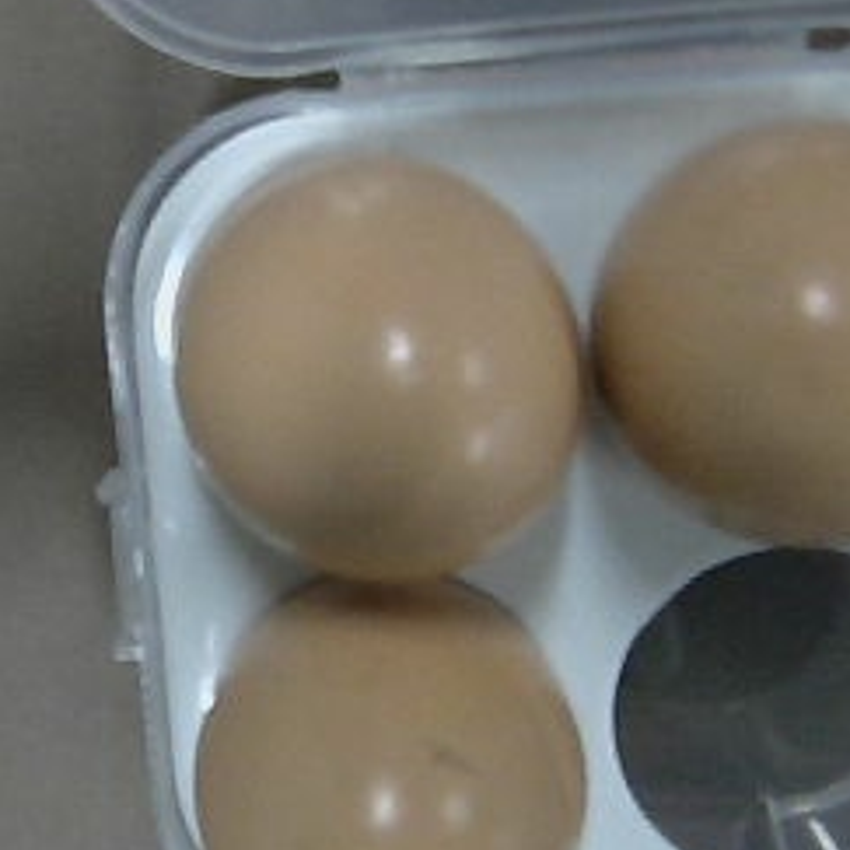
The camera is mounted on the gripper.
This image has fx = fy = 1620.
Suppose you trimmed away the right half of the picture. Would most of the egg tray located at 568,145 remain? no
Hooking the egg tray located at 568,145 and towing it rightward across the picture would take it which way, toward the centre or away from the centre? away from the centre
